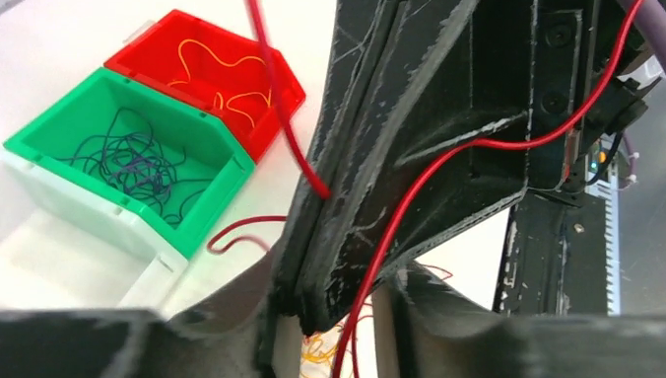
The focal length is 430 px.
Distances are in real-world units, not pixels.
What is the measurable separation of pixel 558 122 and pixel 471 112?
0.080 feet

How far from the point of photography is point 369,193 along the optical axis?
3.37 inches

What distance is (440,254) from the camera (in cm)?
45.7

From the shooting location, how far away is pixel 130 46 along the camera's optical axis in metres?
0.450

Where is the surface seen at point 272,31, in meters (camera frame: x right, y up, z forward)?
(-0.088, 0.230, 0.617)

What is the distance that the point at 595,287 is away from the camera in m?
0.457

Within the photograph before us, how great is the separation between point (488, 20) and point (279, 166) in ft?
1.298

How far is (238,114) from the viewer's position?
20.34 inches

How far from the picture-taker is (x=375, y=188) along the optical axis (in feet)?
0.285

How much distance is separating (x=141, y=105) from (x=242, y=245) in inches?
6.97

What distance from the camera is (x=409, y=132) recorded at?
0.093 m

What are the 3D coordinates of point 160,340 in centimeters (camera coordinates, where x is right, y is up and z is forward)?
(-1.5, -1.3, 3.6)

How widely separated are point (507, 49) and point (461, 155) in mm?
30

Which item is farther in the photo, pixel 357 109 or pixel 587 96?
pixel 587 96

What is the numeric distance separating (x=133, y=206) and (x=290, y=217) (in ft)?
0.997

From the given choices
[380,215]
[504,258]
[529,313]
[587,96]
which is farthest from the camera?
[504,258]

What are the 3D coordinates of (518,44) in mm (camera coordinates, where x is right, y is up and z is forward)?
(48, 37, 108)

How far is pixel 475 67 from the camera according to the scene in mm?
114

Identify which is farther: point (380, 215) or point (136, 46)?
point (136, 46)

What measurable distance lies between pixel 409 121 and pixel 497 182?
46 mm

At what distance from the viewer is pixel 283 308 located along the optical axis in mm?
88

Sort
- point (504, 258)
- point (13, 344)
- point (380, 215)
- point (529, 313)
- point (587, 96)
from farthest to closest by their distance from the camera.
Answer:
point (504, 258) > point (529, 313) > point (587, 96) > point (380, 215) > point (13, 344)
